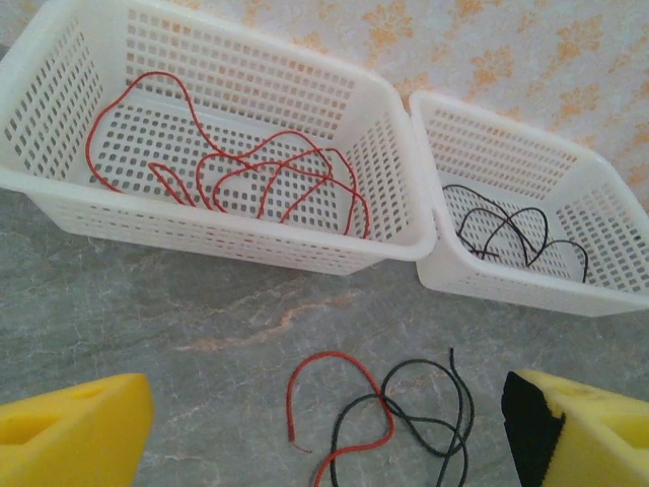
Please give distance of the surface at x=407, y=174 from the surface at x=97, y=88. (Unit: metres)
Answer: 0.32m
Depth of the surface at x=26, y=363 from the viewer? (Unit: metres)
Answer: 0.28m
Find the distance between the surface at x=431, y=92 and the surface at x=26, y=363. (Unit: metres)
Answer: 0.50m
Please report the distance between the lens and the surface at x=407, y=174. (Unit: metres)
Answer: 0.40m
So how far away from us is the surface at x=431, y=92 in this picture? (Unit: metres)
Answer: 0.50m
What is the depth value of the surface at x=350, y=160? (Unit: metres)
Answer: 0.49m
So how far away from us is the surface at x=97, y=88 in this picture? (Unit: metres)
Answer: 0.40m
